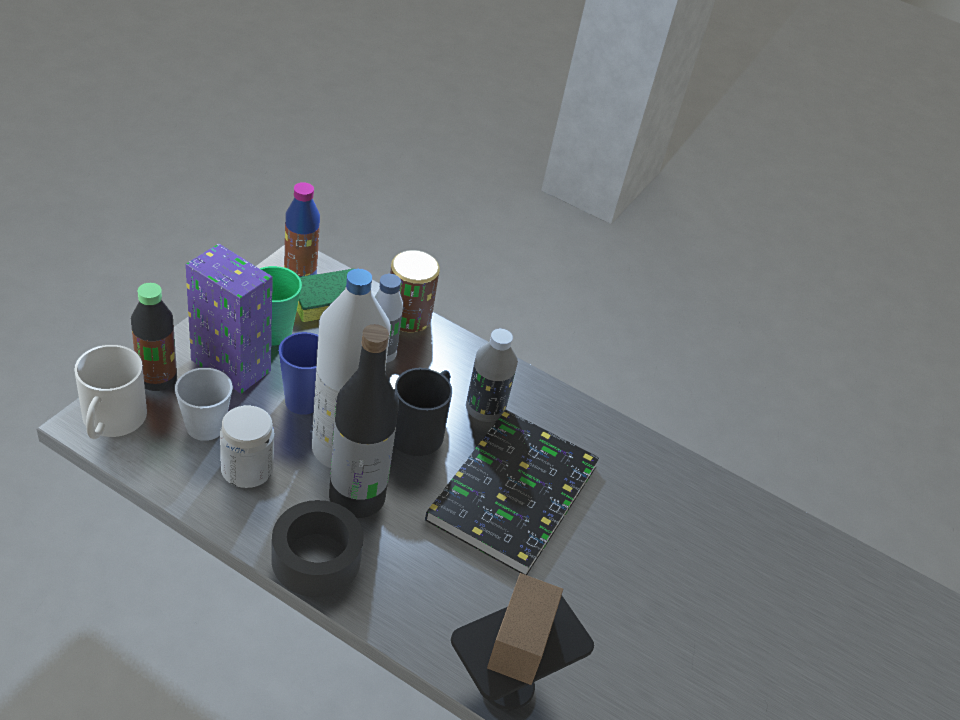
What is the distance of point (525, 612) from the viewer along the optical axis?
113.9cm

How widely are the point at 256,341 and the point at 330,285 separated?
0.715 ft

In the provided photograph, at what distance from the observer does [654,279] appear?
3318 mm

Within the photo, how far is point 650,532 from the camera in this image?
4.761ft

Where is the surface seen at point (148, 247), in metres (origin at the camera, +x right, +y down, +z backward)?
(-0.959, -0.325, -3.067)

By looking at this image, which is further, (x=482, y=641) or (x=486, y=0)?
(x=486, y=0)

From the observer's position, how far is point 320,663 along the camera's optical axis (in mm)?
2229

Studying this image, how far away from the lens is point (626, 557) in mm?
1415

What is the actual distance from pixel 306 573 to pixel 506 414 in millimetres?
406

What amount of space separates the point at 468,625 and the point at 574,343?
6.298ft

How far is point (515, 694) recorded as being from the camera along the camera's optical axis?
1.241 m

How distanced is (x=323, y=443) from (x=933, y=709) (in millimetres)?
845

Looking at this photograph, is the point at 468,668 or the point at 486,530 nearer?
the point at 468,668

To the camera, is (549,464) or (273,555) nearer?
(273,555)

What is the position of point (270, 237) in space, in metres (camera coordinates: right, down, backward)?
(-0.629, -0.368, -3.181)

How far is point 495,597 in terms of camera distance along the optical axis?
1340 mm

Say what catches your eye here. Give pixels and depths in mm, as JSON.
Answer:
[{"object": "bottle", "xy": [302, 232], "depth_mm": 1630}, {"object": "cup", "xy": [203, 394], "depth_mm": 1459}]

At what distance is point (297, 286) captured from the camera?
1.566 m
